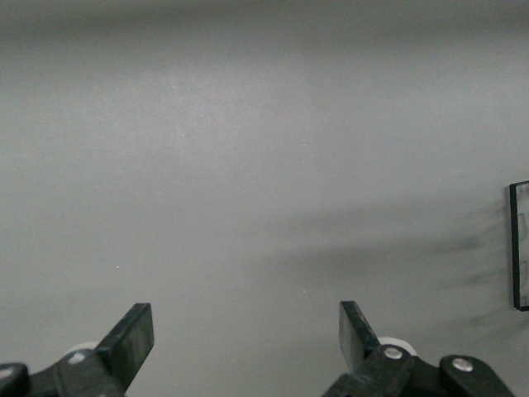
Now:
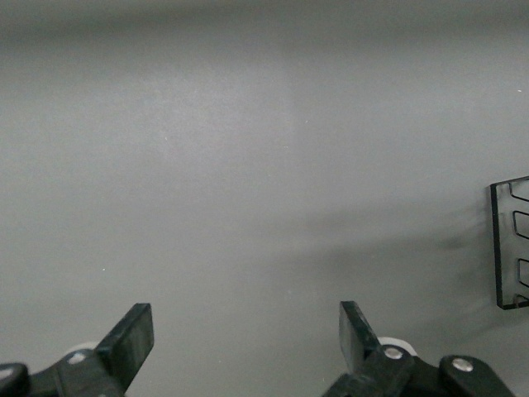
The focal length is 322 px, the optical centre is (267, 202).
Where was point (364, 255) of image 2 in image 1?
[381, 255]
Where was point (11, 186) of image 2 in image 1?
[25, 182]
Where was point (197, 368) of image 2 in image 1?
[211, 367]
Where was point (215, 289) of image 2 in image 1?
[230, 287]
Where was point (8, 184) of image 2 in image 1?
[23, 180]
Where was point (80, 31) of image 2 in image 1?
[98, 25]
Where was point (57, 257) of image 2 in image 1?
[71, 254]
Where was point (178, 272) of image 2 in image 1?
[192, 270]
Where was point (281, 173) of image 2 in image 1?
[299, 171]
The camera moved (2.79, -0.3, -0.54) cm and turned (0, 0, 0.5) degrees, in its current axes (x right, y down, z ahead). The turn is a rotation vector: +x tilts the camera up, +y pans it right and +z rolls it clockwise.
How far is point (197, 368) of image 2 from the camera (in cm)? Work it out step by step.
In image 1: (211, 367)
Lens distortion: small
Without the rotation = (211, 367) rotated by (0, 0, -0.5) degrees = (212, 367)
Parallax in x = 212 - 197 = 15 px
Pixels from centre = 212 - 267 = -55 px
Depth = (focal length * move right - pixels from centre * move ahead) / parallax = (322 * 2.79 - (-55) * (-0.54)) / 15 = (898.38 - 29.7) / 15 = 868.68 / 15 = 57.9 cm
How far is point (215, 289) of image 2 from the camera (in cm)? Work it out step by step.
In image 1: (230, 287)
Lens distortion: small
Without the rotation = (230, 287) rotated by (0, 0, -0.5) degrees = (231, 287)
Parallax in x = 231 - 215 = 16 px
Pixels from centre = 231 - 267 = -36 px
Depth = (focal length * move right - pixels from centre * move ahead) / parallax = (322 * 2.79 - (-36) * (-0.54)) / 16 = (898.38 - 19.44) / 16 = 878.94 / 16 = 54.9 cm
